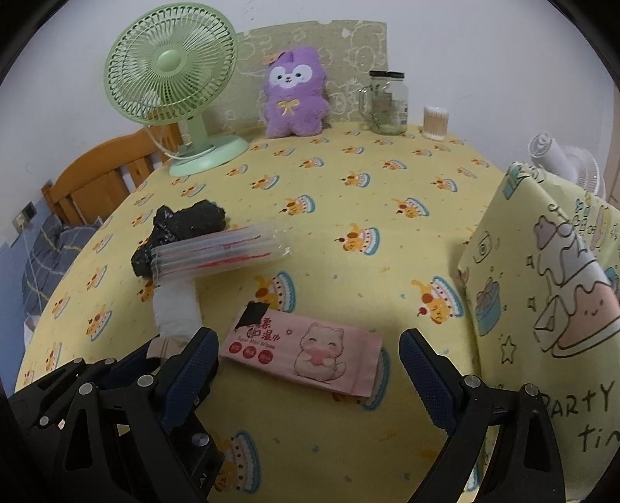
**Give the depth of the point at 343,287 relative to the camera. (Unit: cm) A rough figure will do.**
Its depth is about 16 cm.

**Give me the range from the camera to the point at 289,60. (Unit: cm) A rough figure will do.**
Around 36 cm.

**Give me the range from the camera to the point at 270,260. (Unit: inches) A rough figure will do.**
7 in.

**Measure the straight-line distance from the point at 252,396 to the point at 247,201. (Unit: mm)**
They're about 212 mm apart.

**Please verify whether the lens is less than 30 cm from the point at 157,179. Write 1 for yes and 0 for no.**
0

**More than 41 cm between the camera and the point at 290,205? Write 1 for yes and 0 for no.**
0

